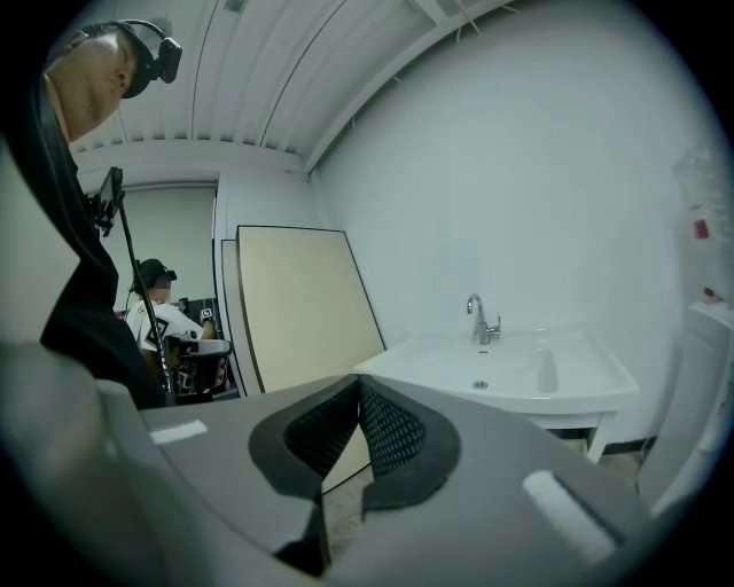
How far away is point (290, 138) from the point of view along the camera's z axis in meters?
1.466

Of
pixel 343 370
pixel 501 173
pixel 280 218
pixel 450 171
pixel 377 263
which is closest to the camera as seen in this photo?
pixel 501 173

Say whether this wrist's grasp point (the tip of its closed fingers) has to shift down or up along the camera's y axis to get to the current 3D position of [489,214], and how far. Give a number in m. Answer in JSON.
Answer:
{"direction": "up", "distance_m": 0.436}

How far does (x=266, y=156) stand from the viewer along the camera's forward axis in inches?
59.85

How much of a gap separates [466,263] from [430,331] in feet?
1.565

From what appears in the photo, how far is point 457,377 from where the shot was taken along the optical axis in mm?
532

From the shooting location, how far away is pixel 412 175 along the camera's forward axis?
1.017 meters

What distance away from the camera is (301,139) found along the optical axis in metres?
1.527

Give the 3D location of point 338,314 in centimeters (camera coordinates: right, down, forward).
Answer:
(-17.1, 17.5, 123.1)

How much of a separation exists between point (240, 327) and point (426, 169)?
1.687 m

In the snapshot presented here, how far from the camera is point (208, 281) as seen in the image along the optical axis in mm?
1301

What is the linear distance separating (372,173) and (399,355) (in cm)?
137.6

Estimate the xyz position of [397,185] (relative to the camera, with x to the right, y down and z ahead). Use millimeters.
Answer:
(247, -750, 1114)

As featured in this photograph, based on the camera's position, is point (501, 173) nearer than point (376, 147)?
Yes

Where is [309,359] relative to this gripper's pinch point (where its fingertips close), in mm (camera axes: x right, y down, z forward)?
(-320, 370, 890)

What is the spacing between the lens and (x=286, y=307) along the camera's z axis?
104.1cm

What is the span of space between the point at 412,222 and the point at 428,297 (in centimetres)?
49.6

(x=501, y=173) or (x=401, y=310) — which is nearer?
(x=501, y=173)

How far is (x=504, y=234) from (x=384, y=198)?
851mm

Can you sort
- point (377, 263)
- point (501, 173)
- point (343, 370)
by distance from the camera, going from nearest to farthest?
point (501, 173) < point (343, 370) < point (377, 263)

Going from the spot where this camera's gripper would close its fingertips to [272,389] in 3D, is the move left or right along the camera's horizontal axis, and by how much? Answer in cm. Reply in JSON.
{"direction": "left", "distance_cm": 49.0}

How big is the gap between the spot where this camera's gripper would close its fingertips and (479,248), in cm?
95.7

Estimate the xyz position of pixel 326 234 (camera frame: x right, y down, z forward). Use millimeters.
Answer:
(-317, -488, 1456)

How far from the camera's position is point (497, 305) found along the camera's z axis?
74.9 centimetres

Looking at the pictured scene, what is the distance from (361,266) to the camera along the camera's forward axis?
148.4cm

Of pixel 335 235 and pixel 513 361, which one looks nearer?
pixel 513 361

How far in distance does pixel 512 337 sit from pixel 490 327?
0.401 ft
